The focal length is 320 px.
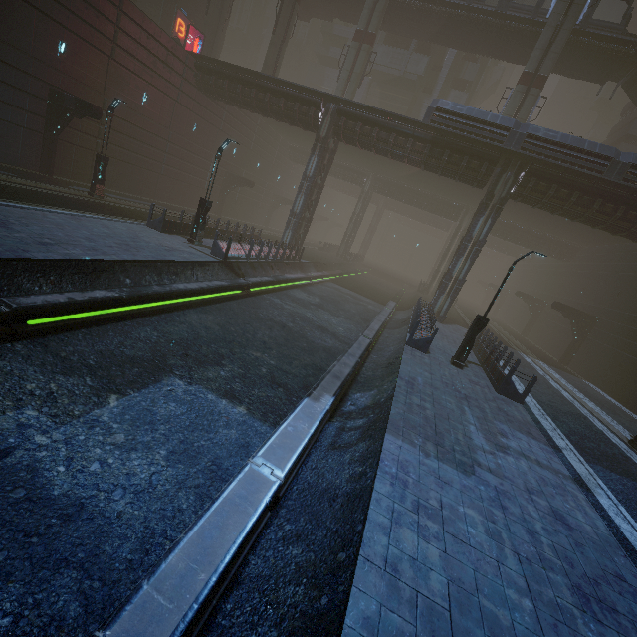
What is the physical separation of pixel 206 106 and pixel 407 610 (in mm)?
36389

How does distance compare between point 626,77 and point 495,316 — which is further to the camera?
point 495,316

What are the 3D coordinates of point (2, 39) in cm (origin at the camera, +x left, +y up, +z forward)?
(1629, 1439, 1642)

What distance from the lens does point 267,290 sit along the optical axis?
18047 mm

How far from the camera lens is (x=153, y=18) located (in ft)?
107

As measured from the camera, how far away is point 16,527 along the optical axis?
12.9 feet

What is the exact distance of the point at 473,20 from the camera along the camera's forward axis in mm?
30922

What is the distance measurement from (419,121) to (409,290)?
3168cm

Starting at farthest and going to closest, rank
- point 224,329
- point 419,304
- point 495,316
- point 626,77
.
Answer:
point 495,316 > point 626,77 > point 419,304 > point 224,329

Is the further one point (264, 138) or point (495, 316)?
point (495, 316)

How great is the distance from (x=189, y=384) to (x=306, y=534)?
4454 millimetres

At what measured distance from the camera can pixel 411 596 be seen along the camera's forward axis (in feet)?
12.5

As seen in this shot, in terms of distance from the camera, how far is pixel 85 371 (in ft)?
22.5

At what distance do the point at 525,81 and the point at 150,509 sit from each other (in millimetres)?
39715

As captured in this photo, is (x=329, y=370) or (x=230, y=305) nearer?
(x=329, y=370)

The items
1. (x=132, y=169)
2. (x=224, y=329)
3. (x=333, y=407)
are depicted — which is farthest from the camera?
(x=132, y=169)

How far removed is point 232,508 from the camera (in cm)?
440

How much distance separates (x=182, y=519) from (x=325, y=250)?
4360 cm

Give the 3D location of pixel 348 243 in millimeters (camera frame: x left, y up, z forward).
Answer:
(-4343, 10750, 45562)

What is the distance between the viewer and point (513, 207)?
3241 cm

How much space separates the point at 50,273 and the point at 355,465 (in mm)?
9520

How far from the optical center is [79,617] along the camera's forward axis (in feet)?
11.1

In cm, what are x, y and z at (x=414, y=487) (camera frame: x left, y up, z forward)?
(-171, -300, 567)
